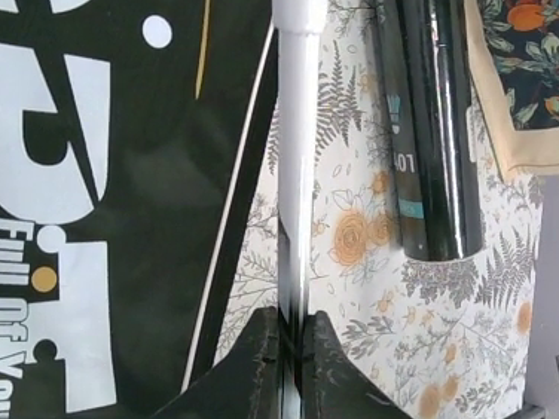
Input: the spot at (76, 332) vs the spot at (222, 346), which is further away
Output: the spot at (222, 346)
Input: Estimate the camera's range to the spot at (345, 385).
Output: 3.6in
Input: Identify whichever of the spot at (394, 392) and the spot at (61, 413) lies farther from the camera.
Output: the spot at (394, 392)
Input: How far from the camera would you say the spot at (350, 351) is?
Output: 18.5in
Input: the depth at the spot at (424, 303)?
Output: 21.4in
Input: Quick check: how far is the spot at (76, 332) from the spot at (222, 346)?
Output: 4.7in
